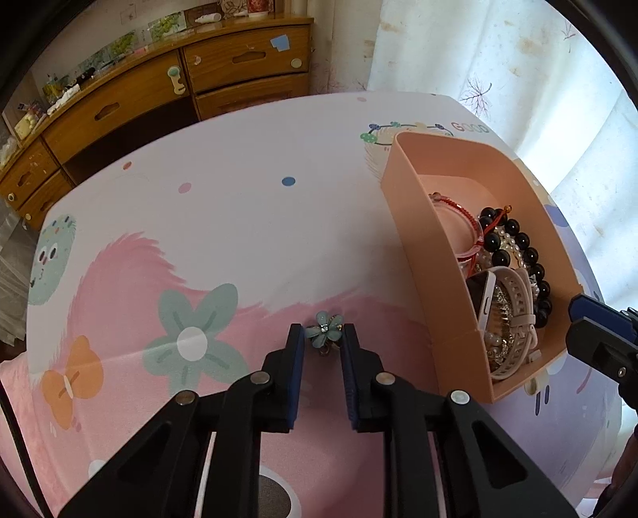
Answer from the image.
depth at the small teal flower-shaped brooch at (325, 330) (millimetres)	126
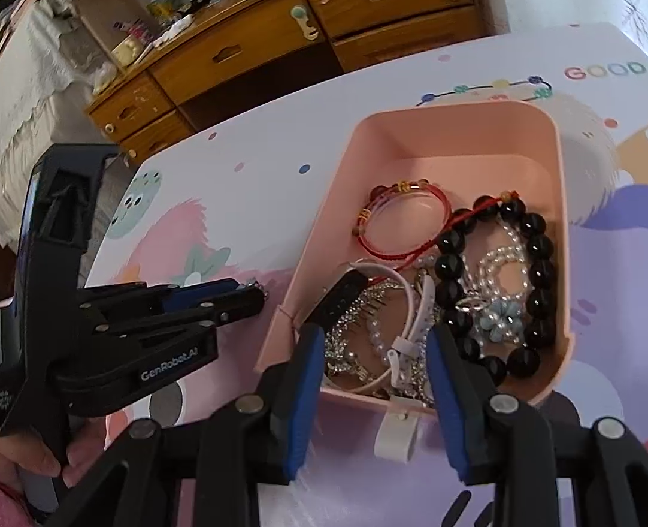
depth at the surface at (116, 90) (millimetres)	881
